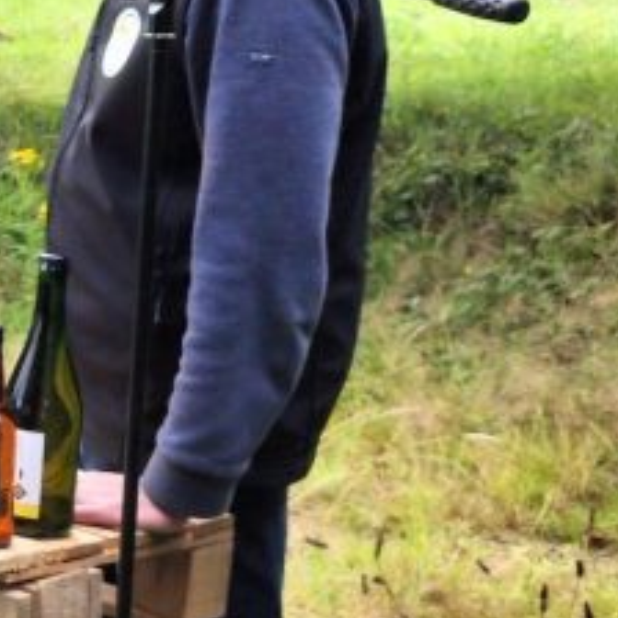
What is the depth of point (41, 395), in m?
2.033
